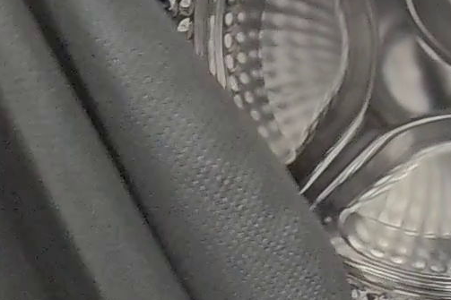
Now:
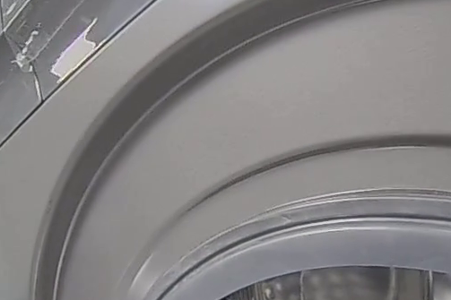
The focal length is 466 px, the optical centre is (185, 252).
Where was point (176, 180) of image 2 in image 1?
out of view
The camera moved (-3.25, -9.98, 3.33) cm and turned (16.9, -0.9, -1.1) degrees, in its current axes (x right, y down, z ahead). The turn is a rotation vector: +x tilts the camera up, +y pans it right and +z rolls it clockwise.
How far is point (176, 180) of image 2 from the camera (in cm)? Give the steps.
Match in image 1: out of view, so can't triangulate
Depth by eye ~ 19.1 cm
